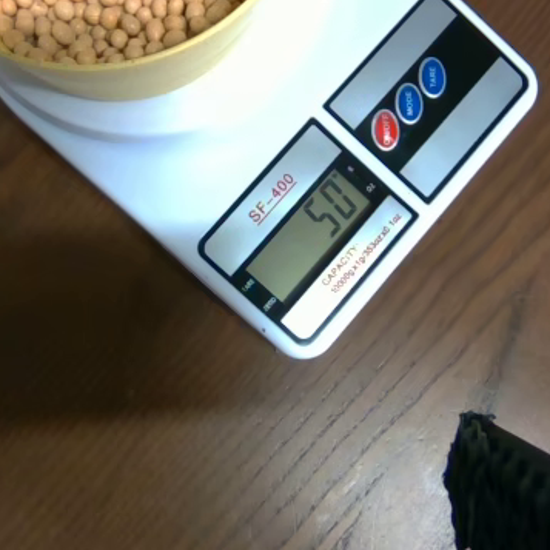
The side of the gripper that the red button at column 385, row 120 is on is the right.
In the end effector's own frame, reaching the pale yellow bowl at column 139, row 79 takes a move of 0.02 m left, 0.06 m up and 0.09 m forward.
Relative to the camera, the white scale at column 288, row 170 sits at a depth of 0.18 m.
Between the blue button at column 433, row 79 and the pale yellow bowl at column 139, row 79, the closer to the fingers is the pale yellow bowl.
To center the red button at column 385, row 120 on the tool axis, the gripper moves 0.06 m right and 0.04 m up.
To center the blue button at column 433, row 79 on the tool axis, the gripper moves 0.08 m right and 0.05 m up.
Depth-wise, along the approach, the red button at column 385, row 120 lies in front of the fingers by 0.12 m.
